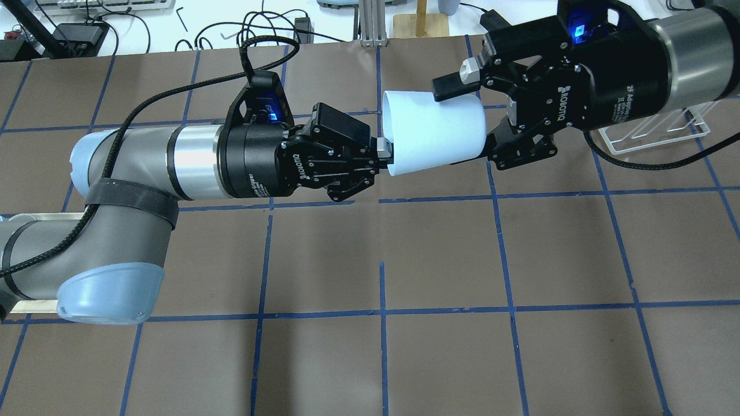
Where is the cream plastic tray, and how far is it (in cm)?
(28, 306), 82.3 cm
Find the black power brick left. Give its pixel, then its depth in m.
(77, 33), 1.230 m
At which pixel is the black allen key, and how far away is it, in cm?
(179, 16), 128.2 cm
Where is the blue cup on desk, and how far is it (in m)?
(447, 7), 1.181 m
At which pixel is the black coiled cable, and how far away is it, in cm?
(255, 19), 122.9 cm
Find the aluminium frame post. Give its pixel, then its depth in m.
(373, 13), 0.970 m
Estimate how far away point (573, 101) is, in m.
0.343
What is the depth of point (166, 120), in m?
1.006
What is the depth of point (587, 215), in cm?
84.3
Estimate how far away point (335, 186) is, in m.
0.436
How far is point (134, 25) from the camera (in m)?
1.282
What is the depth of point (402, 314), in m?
0.780
